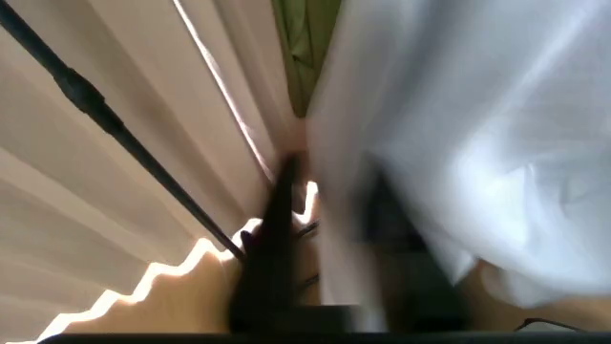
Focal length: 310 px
depth at the surface at (179, 44) ... 0.611 m.
farther from camera (the surface at (139, 301) vs the surface at (25, 302)) ... The surface at (139, 301).
direct distance the surface at (15, 169)–the surface at (179, 44) ... 0.448 m.
the surface at (57, 114) compared to the surface at (94, 254), nearer ... The surface at (57, 114).
distance from camera to the surface at (224, 102) ... 0.743 m.
the surface at (15, 169) z-depth ... 0.662 m.
